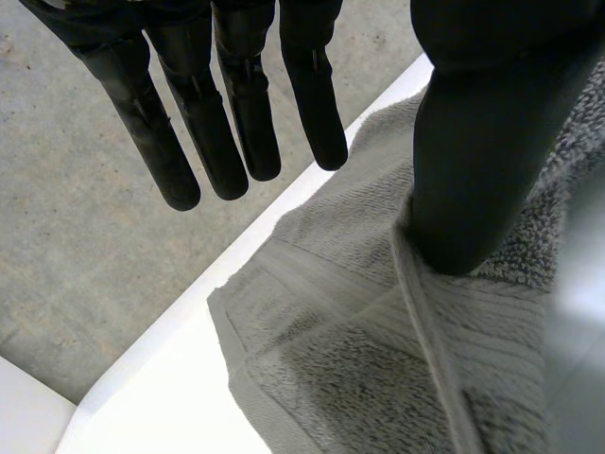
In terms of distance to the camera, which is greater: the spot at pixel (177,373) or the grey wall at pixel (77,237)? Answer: The grey wall at pixel (77,237).
